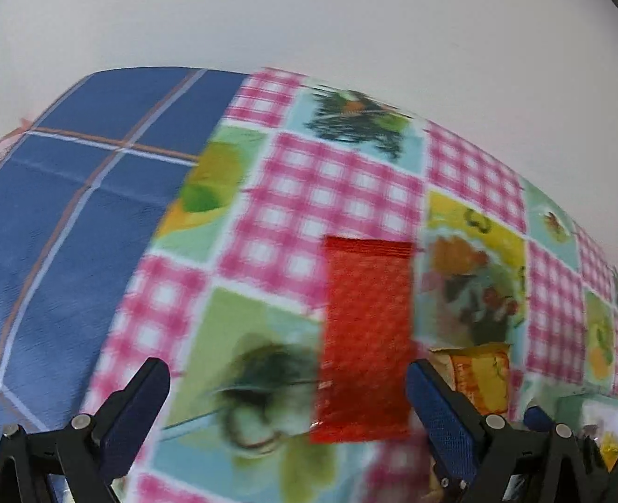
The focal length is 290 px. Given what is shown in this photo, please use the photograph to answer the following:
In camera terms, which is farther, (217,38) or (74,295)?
(217,38)

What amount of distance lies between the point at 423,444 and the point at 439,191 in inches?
7.25

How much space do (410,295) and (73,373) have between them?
0.684 feet

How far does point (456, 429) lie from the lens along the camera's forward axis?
0.07 m

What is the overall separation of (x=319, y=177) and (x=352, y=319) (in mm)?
104

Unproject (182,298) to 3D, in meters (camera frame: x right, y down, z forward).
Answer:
(-0.073, 0.026, 0.152)

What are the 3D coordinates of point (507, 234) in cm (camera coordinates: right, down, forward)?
(17.7, -2.0, 21.2)

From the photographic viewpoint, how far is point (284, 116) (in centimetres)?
21.5

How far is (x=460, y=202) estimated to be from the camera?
213 millimetres

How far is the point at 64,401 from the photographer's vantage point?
0.11 meters

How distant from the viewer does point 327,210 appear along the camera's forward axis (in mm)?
191

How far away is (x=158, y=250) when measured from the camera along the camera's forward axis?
16.3 cm

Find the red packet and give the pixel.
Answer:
(364, 342)

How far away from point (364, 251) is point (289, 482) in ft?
0.45

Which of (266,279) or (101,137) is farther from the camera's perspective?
(101,137)

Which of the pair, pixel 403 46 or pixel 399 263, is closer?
pixel 399 263

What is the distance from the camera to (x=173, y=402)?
0.12 m

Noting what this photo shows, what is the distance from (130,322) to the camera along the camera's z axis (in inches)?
5.52
